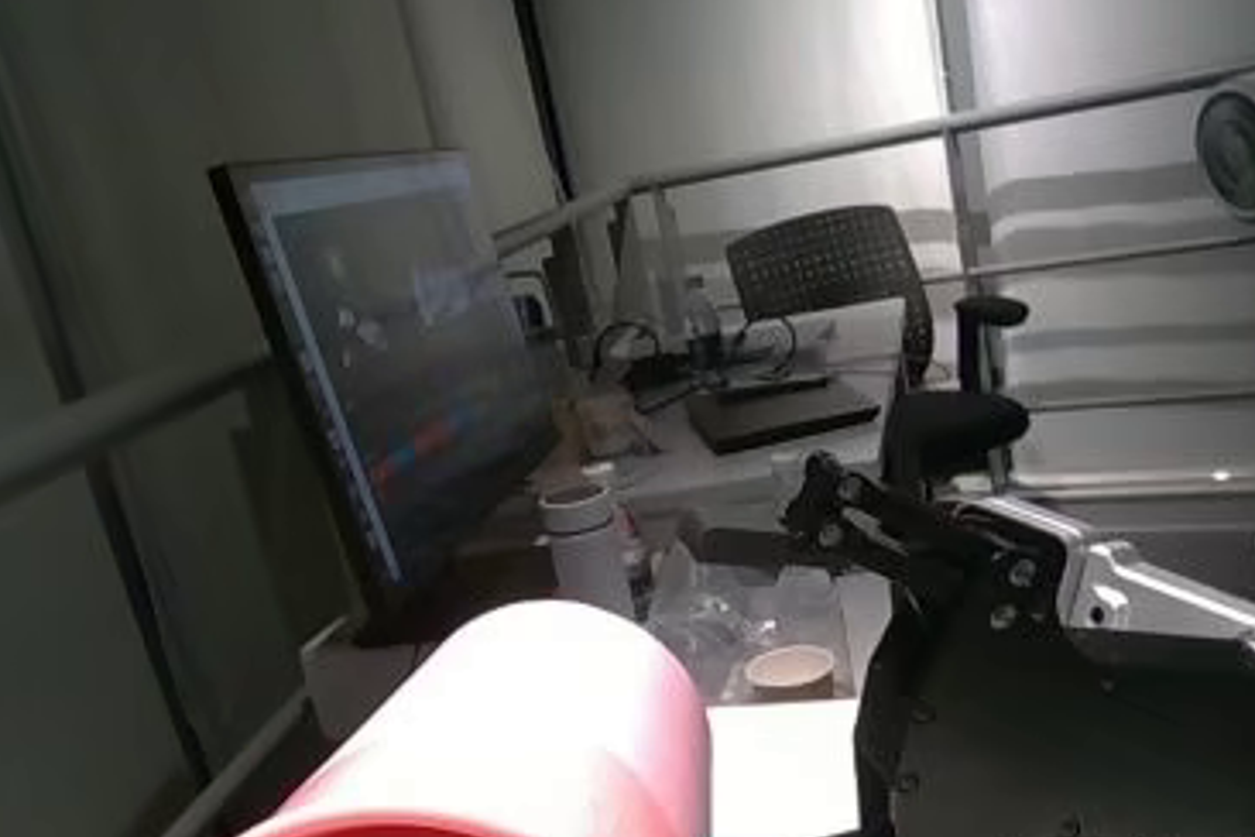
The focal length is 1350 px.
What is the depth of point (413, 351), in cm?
127.1
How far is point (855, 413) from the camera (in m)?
1.740
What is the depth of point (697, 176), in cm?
328.8
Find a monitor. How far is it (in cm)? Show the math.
Location: (365, 255)
Edges: (334, 162), (470, 532)
Apparent size = sqrt((470 - 334)^2 + (532 - 162)^2) = 394 px
True size: about 36.2 cm
Distance = focal length * true size / apparent size = 1350 * 36.2 / 394 = 124.0 cm
